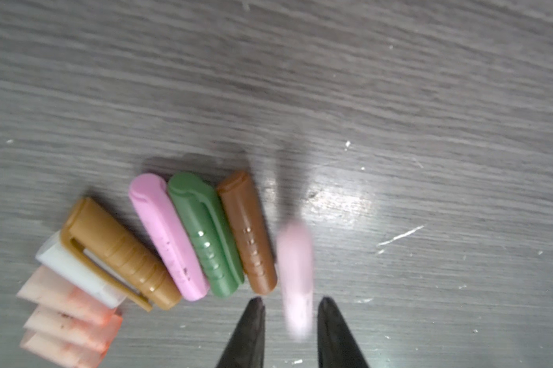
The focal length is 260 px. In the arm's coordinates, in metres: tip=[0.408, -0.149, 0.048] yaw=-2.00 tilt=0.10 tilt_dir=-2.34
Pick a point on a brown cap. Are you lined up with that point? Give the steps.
Brown cap: at (246, 233)
Going straight down, the gripper lands at: (281, 256)
Gap right in the picture ≈ -0.014 m
Gap up in the picture ≈ 0.019 m
Picture right, in the arm's axes = (cos(yaw), sin(yaw)) = (cos(-2.00), sin(-2.00)) = (-0.416, -0.909)
Picture up, in the arm's axes = (-sin(yaw), cos(yaw)) = (0.909, -0.416)
Move = gap right × picture right + gap up × picture up = -0.014 × (-0.416, -0.909) + 0.019 × (0.909, -0.416) = (0.023, 0.005) m
Goal = tip + move = (0.408, -0.149) + (0.023, 0.005) = (0.431, -0.144) m
Distance to move = √(0.023² + 0.005²) = 0.024 m
Lined up (within 0.02 m)? 0.024 ≥ 0.02, so no
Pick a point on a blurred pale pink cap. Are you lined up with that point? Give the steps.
Blurred pale pink cap: at (295, 265)
Going straight down, the gripper lands at: (281, 256)
Gap right in the picture ≈ 0.006 m
Gap up in the picture ≈ -0.004 m
Picture right, in the arm's axes = (cos(yaw), sin(yaw)) = (cos(-2.00), sin(-2.00)) = (-0.416, -0.909)
Picture up, in the arm's axes = (-sin(yaw), cos(yaw)) = (0.909, -0.416)
Move = gap right × picture right + gap up × picture up = 0.006 × (-0.416, -0.909) + (-0.004) × (0.909, -0.416) = (-0.006, -0.004) m
Goal = tip + move = (0.408, -0.149) + (-0.006, -0.004) = (0.402, -0.153) m
Distance to move = √((-0.006)² + (-0.004)²) = 0.007 m
Lined up (within 0.02 m)? 0.007 < 0.02, so yes
